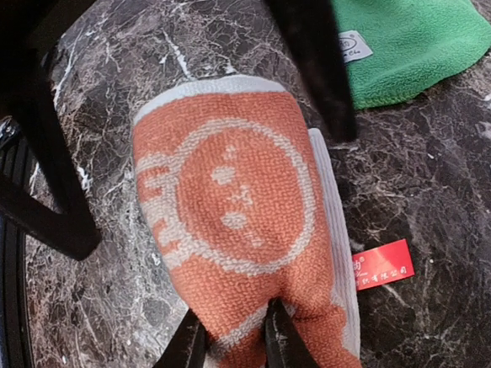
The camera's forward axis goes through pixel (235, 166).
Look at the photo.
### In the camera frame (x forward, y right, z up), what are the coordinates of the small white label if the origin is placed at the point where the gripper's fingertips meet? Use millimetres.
(62, 73, 122)

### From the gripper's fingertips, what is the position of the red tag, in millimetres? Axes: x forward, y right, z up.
(10, 61, 12)

